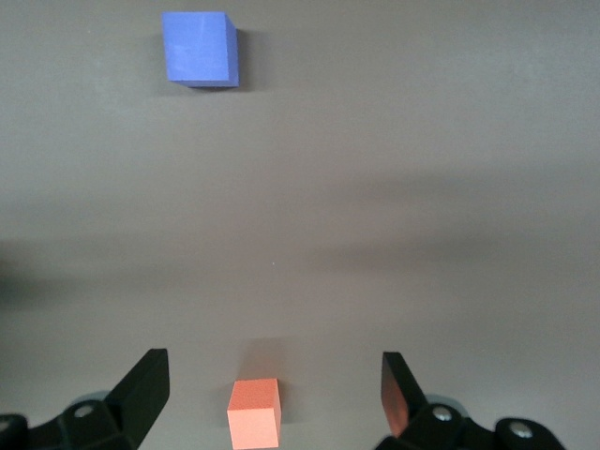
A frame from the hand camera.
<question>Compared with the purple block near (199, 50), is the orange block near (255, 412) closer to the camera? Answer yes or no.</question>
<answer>No.</answer>
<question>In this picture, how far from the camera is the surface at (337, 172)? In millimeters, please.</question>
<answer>Around 436 millimeters.</answer>
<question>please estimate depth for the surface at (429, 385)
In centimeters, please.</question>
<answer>Around 52.3 centimeters.</answer>
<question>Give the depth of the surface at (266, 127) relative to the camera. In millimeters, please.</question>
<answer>Around 421 millimeters.</answer>
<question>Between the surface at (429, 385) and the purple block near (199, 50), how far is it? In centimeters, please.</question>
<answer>Around 52.1 centimeters.</answer>
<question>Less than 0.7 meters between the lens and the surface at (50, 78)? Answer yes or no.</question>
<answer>Yes.</answer>
